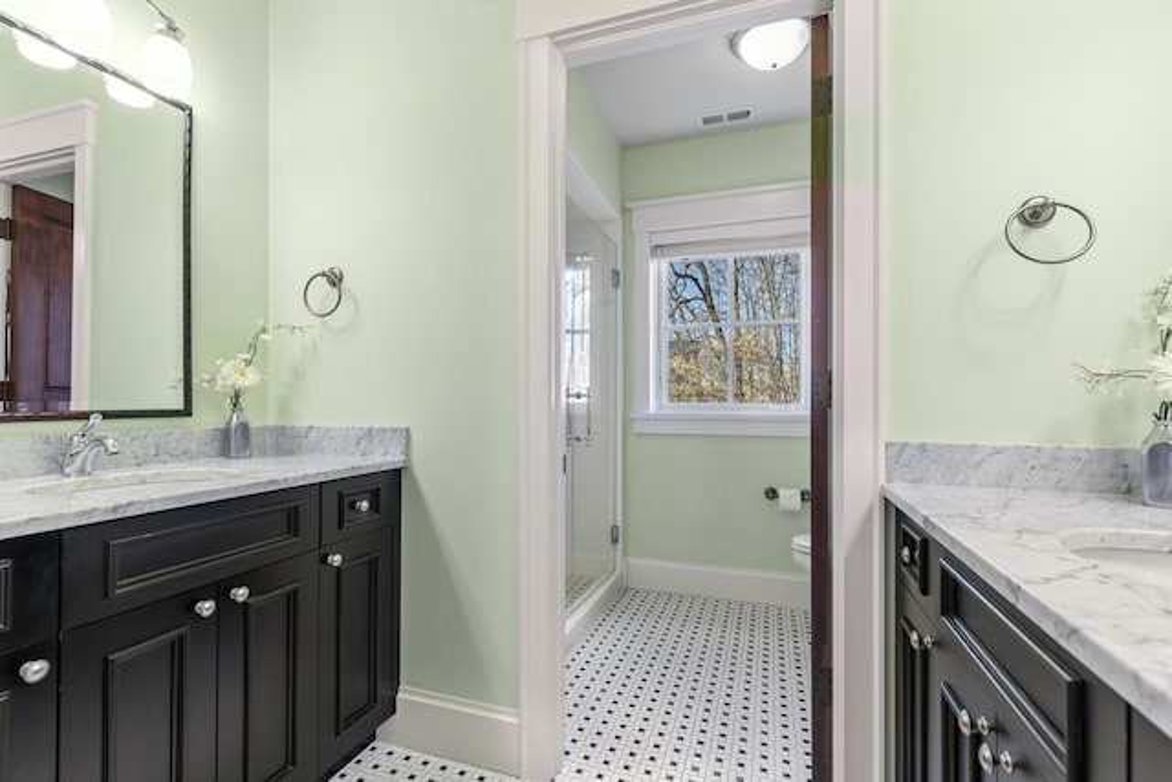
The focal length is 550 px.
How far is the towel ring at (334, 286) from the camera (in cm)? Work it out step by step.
Edge pixels: (323, 269), (323, 319)
True size: about 16.5 cm
Size in the image = 319 - 269 = 50 px
Distance = focal length * true size / size in the image = 550 * 16.5 / 50 = 181.5 cm
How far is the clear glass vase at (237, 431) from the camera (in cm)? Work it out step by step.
Edge pixels: (236, 405), (240, 458)
True size: about 16.6 cm
Size in the image = sqrt((240 - 236)^2 + (458 - 405)^2) = 53 px
Distance = focal length * true size / size in the image = 550 * 16.6 / 53 = 172.3 cm
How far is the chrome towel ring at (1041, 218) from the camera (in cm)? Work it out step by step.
Edge pixels: (1003, 230), (1096, 230)
True size: about 20.5 cm
Size in the image = 1096 - 1003 = 93 px
Distance = focal length * true size / size in the image = 550 * 20.5 / 93 = 121.2 cm
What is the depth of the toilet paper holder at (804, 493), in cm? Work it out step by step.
Edge pixels: (762, 492), (810, 495)
True size: about 24.7 cm
Size in the image = sqrt((810 - 762)^2 + (495 - 492)^2) = 48 px
Distance = focal length * true size / size in the image = 550 * 24.7 / 48 = 283.0 cm
